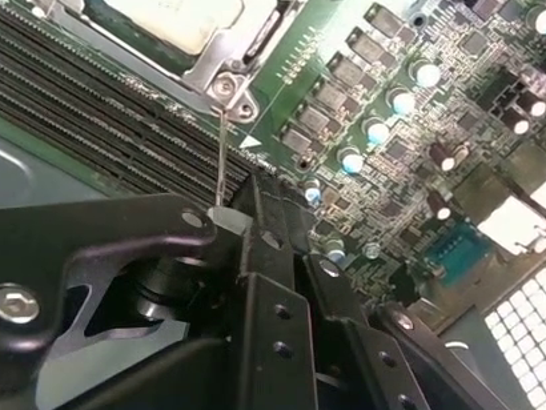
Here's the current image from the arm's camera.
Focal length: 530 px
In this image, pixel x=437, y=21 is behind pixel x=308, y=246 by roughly 5.8cm.
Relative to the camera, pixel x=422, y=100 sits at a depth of 20.4cm.
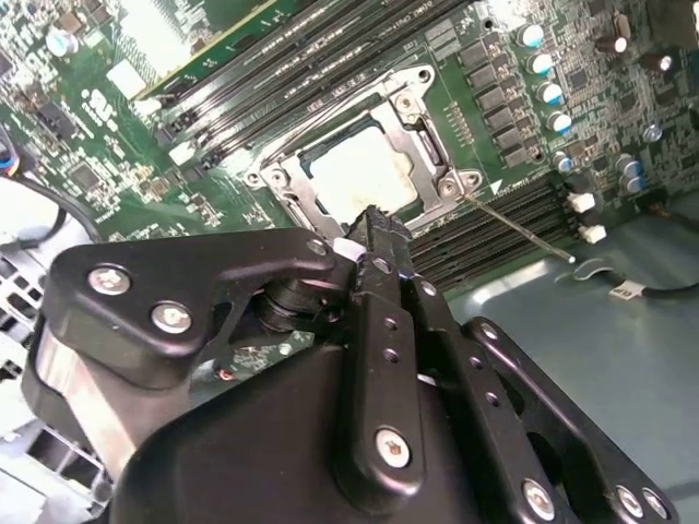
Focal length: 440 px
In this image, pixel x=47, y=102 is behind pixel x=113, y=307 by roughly 13.3cm.
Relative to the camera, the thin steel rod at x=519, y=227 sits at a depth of 22.4cm.
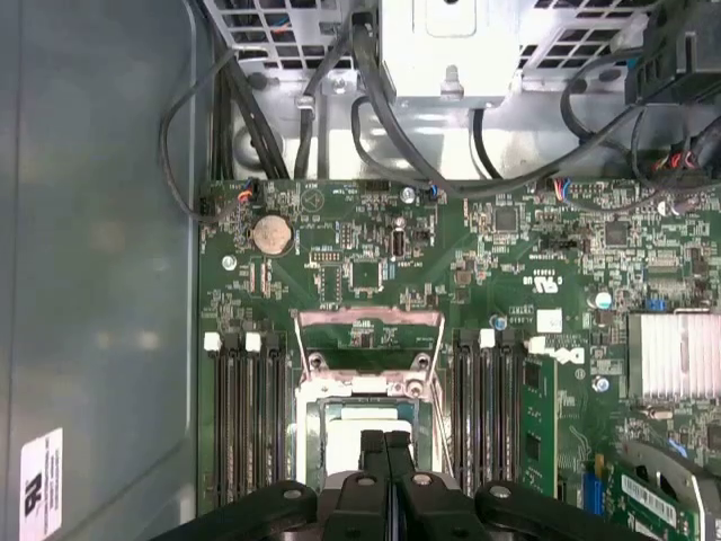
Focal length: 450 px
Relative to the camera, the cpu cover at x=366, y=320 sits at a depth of 23.4cm.
